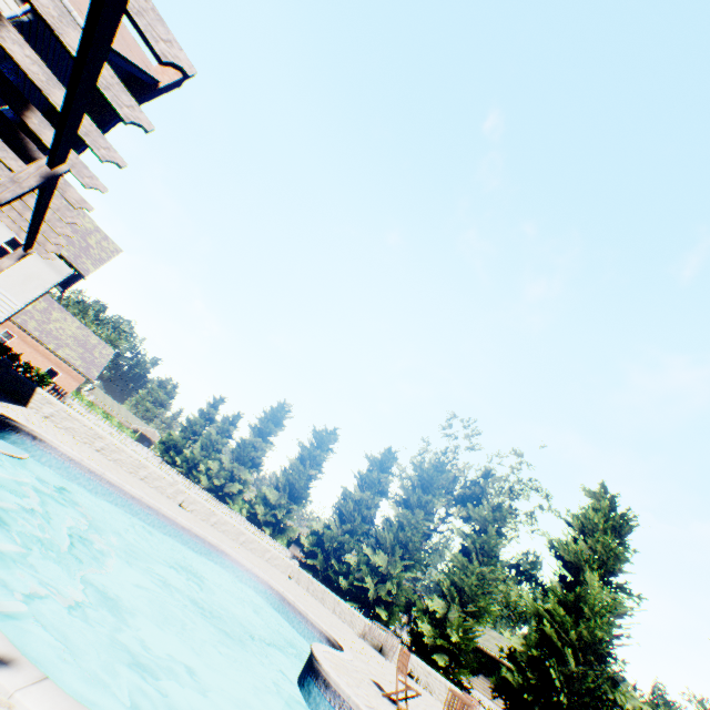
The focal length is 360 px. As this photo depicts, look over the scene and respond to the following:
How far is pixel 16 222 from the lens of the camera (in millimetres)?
6160

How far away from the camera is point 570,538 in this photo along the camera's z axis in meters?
19.2

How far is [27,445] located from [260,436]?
29849 millimetres

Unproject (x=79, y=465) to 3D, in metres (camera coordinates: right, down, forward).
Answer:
(-9.13, 3.66, 11.76)

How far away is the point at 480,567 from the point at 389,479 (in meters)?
10.0

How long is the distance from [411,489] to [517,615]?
189 feet

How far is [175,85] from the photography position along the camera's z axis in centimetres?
1352

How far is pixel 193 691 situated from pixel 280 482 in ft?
72.6

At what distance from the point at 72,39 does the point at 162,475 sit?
1956 centimetres

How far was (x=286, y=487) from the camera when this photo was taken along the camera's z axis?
31.0 m

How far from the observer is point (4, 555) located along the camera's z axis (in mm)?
8070

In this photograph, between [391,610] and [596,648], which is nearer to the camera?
[596,648]

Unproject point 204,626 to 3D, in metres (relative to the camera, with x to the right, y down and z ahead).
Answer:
(-5.97, 10.77, 14.10)

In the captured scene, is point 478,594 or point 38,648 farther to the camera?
point 478,594

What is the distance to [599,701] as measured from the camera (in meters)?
16.3

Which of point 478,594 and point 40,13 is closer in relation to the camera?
point 40,13

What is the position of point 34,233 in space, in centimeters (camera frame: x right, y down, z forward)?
(-509, -193, 564)

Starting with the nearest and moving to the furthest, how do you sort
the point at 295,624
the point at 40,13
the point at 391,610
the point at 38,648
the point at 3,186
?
the point at 40,13
the point at 3,186
the point at 38,648
the point at 295,624
the point at 391,610

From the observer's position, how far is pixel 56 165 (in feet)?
11.0

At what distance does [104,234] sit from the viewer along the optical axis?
27.1m

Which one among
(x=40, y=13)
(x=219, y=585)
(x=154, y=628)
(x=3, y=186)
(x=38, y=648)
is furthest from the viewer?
(x=219, y=585)

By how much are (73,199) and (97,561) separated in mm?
13222

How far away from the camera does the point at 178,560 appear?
46.3ft
